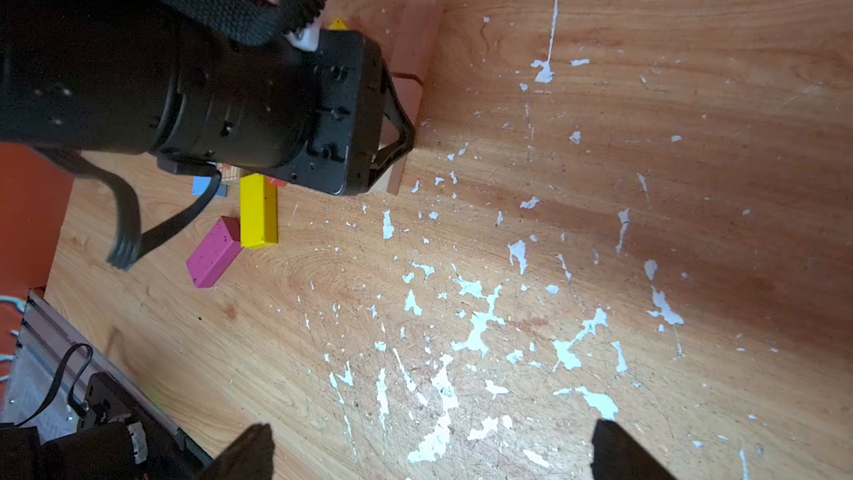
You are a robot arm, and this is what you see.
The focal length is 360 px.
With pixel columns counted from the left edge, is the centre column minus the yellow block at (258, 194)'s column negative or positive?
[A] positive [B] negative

[A]

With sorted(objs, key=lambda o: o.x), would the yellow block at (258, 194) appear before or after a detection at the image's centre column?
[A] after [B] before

[B]

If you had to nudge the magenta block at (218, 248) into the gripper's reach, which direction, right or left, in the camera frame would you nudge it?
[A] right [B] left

[A]

